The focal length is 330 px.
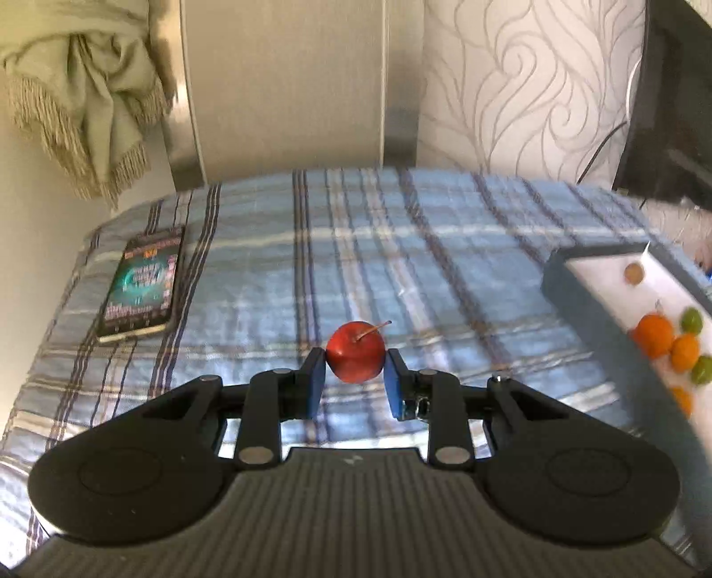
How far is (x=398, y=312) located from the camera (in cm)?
24.8

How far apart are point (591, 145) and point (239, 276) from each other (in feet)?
2.382

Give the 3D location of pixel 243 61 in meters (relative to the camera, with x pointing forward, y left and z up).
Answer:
(0.377, 0.158, 0.308)

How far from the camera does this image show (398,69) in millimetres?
399

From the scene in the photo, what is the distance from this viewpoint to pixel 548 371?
0.652 ft

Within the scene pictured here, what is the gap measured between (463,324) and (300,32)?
0.425 meters

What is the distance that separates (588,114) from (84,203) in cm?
93.4

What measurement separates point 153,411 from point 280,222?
29.2 centimetres

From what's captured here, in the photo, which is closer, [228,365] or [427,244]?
[228,365]

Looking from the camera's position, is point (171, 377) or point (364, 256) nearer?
point (171, 377)

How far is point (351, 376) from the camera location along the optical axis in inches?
5.69

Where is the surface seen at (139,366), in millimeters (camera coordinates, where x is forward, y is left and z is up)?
(200, 158, -64)

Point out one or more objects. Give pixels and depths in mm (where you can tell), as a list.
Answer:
- blue plaid cloth (356, 249): 311 mm
- green fringed cloth (85, 98)
- phone (143, 285): 260 mm
- small red apple (355, 351): 143 mm

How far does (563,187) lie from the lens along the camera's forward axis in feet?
1.454

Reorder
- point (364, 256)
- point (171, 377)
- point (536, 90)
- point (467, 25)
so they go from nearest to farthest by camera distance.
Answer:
1. point (171, 377)
2. point (364, 256)
3. point (467, 25)
4. point (536, 90)

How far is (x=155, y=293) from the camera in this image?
0.251 m

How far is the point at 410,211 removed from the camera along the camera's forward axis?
1.203ft

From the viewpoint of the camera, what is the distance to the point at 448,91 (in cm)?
47.9
